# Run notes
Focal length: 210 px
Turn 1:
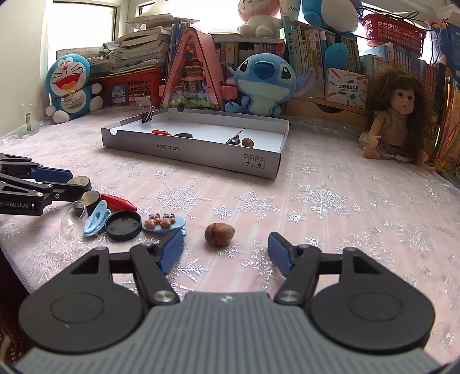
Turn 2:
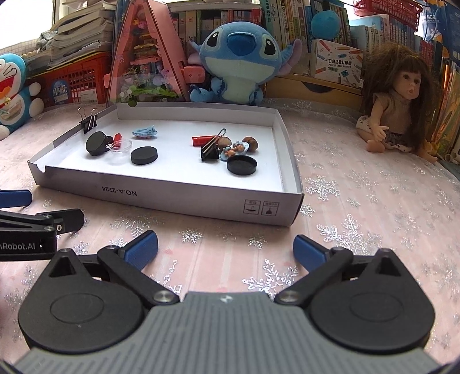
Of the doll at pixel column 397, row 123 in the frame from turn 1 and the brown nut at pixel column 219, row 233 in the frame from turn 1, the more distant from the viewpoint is the doll.
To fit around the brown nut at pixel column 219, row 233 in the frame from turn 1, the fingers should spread 22 mm.
